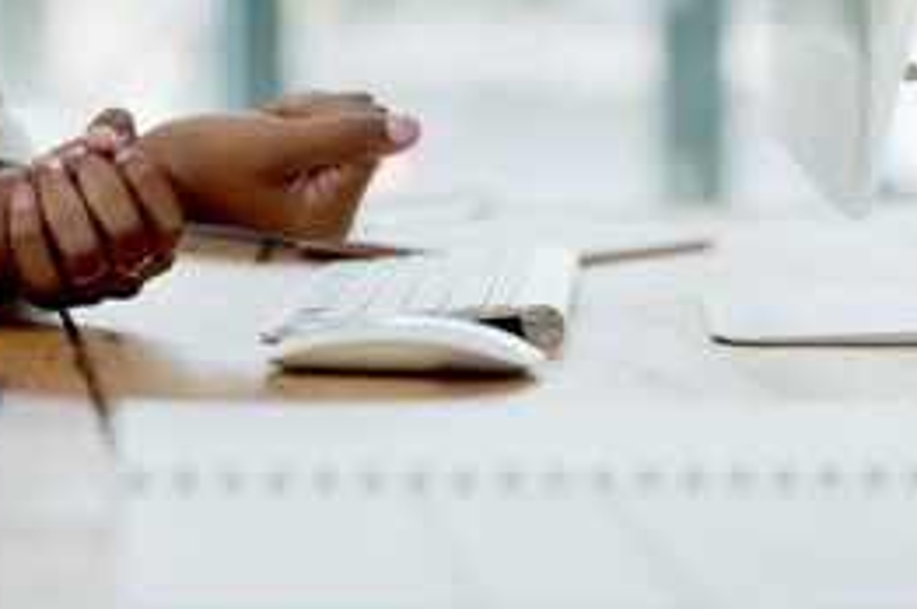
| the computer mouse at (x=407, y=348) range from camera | 4 ft |
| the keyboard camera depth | 5 ft |
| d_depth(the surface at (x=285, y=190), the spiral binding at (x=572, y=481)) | 1 ft |
